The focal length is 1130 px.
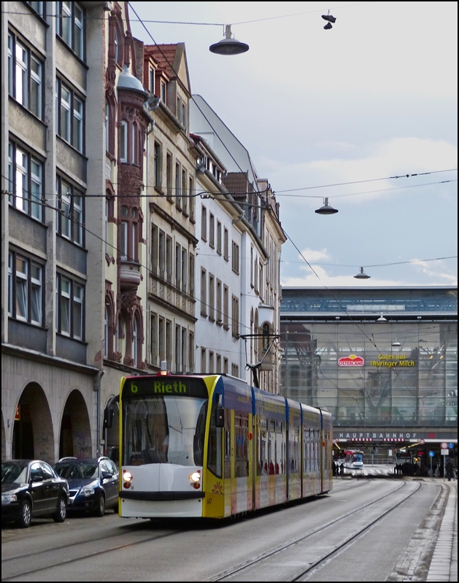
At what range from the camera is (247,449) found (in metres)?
24.3

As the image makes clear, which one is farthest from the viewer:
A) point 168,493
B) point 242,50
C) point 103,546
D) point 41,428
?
point 41,428

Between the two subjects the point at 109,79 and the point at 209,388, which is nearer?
the point at 209,388

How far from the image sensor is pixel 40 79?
3272 cm

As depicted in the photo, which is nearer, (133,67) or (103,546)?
(103,546)

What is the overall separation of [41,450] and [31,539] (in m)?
13.0

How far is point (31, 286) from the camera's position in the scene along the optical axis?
103ft

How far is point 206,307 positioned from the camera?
55.1m

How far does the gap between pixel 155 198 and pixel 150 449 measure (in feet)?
80.9

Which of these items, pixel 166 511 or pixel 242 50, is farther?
pixel 242 50

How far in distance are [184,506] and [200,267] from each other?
33.2 m

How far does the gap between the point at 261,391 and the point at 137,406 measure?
5744 mm

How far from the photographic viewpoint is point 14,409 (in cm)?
2903

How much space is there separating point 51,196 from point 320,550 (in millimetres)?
18239

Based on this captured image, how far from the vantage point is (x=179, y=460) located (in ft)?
68.6

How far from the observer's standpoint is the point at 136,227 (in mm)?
41125

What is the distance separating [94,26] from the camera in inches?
1469

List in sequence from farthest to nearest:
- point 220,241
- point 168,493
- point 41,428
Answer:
point 220,241
point 41,428
point 168,493

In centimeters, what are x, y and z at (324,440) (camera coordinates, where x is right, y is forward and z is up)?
(321, 3831, -506)

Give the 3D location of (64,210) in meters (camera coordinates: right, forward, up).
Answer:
(-4.95, 33.97, 2.42)

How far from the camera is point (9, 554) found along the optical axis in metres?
16.3

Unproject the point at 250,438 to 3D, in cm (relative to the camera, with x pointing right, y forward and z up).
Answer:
(46, 2475, -322)

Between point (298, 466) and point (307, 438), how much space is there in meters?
2.08
